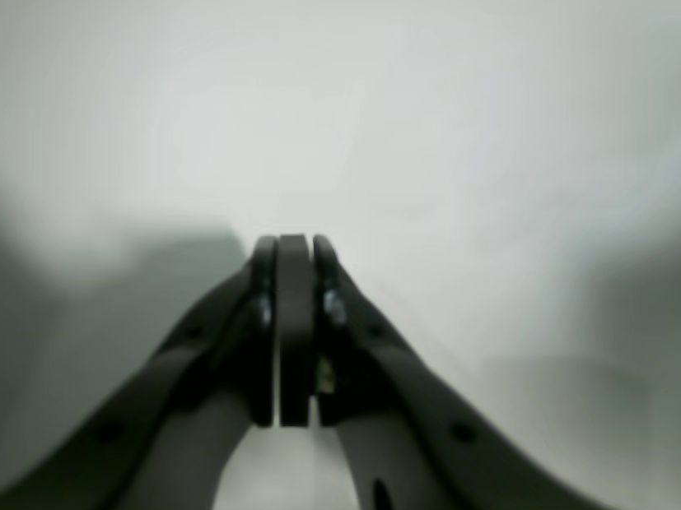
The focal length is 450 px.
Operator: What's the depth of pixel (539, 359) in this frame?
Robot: 13.9cm.
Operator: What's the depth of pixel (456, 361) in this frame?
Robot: 14.1cm.
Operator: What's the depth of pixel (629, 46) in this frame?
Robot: 13.4cm.
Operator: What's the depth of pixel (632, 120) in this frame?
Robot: 13.5cm.
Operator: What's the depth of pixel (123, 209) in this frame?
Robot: 14.7cm.
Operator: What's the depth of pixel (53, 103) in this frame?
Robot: 14.8cm.
